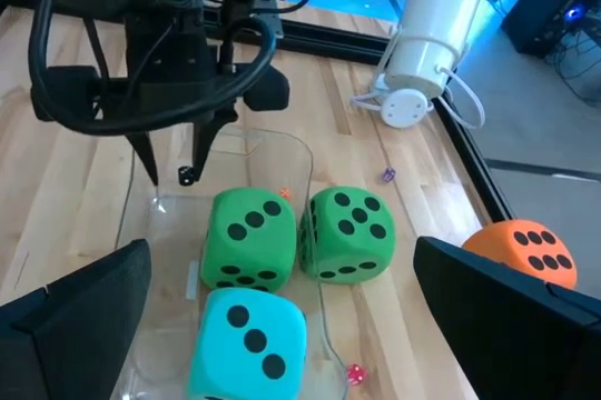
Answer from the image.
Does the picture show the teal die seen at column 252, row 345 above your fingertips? no
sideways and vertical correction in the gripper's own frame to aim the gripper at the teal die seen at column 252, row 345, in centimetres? left by 1.5 / down by 13.3
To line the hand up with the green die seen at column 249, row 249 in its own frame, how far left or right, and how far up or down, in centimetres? left by 1.8 / down by 9.0
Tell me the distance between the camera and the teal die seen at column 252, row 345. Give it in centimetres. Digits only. 26.0
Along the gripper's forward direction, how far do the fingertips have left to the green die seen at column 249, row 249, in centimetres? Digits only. 17.5
